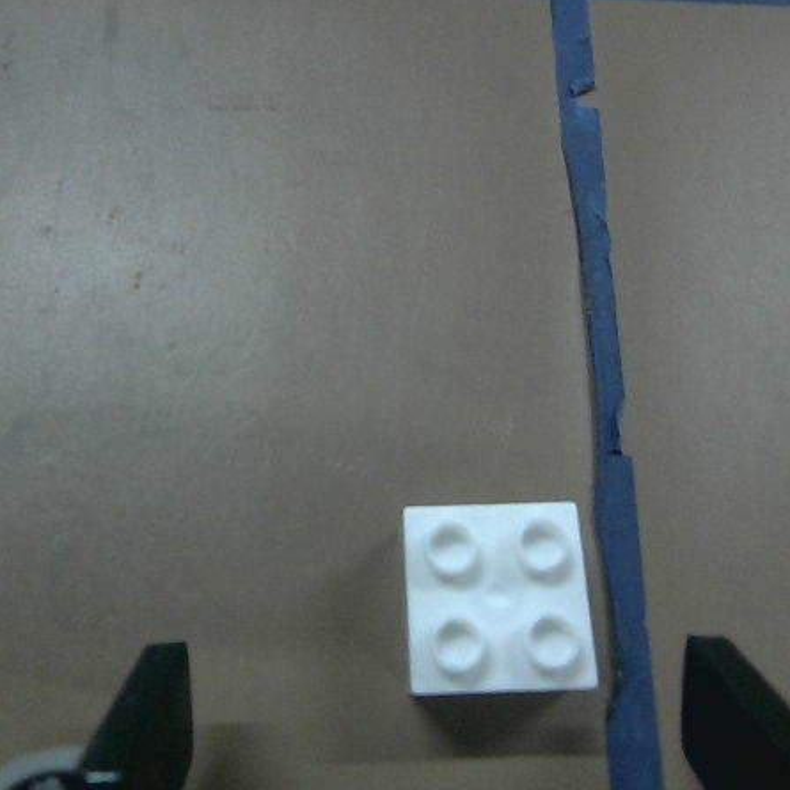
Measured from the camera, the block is 142mm away.
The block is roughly 32mm across.
